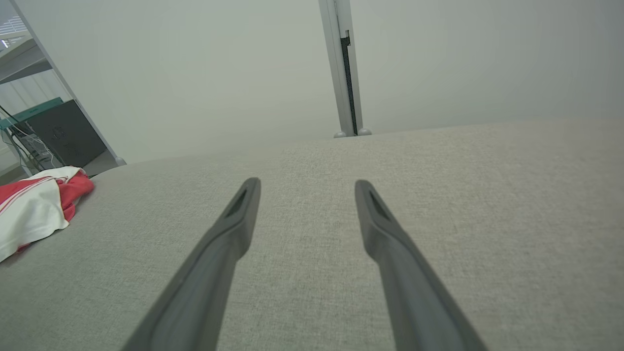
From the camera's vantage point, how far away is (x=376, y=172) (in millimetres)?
296

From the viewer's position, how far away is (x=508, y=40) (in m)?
0.498

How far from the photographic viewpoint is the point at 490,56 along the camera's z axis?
52.4 centimetres

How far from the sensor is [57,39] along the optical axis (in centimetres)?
75.0

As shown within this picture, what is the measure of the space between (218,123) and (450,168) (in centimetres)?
72.3

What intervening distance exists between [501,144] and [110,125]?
1.219m

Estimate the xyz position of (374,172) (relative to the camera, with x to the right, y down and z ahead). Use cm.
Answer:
(7.6, -0.4, 29.9)

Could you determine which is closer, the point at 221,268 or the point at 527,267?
the point at 221,268

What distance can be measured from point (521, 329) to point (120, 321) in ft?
0.993

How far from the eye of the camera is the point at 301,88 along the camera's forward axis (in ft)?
2.192

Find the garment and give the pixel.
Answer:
(31, 210)

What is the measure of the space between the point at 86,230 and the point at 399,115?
0.686 m

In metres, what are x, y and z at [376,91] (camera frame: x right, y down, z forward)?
(0.168, -0.220, 0.628)

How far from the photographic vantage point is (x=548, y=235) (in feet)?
0.598

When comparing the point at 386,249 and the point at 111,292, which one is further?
the point at 111,292

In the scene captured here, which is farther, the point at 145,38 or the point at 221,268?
the point at 145,38

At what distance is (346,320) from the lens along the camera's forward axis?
0.544ft

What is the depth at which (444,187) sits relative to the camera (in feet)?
0.821
